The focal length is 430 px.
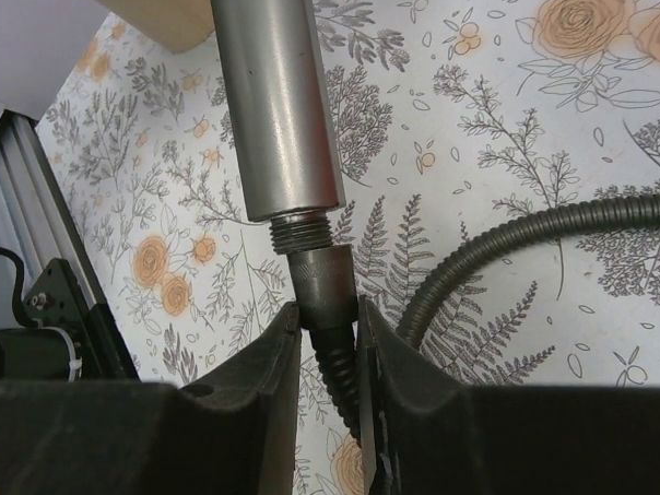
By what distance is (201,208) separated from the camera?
304mm

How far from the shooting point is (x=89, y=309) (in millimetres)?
357

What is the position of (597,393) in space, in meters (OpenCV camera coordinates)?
(0.021, 0.012, 0.033)

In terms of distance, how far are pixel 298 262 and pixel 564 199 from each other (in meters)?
0.127

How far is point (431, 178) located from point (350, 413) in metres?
0.129

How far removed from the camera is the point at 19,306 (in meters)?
0.368

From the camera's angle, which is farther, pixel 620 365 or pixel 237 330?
pixel 237 330

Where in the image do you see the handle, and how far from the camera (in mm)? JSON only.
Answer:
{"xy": [274, 98], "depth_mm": 130}

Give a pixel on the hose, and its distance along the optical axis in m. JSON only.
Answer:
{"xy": [531, 235], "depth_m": 0.181}

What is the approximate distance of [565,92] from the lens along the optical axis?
195 millimetres

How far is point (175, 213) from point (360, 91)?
16.1cm

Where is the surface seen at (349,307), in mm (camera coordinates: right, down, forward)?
(6, 19, 138)

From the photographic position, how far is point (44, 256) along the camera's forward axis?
406 millimetres

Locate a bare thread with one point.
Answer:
(303, 231)

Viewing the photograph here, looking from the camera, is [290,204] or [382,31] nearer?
[290,204]

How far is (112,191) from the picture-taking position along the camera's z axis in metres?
0.364

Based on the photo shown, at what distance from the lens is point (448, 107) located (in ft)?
0.732

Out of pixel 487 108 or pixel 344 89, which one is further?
pixel 344 89

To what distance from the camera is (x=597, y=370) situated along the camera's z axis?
0.555 ft

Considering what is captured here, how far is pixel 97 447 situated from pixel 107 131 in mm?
416
